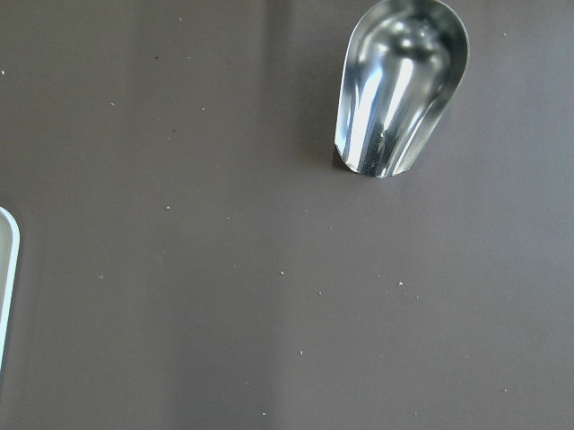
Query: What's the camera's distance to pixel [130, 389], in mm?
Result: 359
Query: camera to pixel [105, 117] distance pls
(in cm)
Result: 38.6
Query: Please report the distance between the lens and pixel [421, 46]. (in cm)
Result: 35.5
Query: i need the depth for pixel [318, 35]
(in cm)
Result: 38.5
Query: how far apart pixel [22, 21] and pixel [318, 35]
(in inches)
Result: 11.3
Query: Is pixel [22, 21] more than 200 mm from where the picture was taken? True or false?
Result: true
